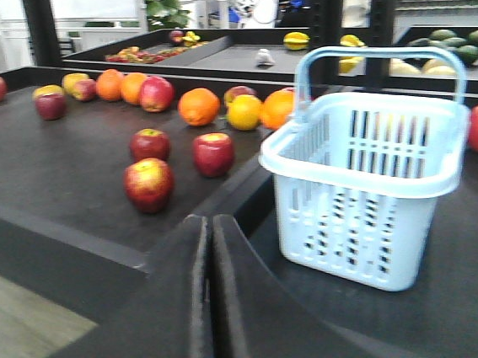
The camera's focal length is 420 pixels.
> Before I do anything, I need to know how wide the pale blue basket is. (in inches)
The pale blue basket: about 8.2 in.
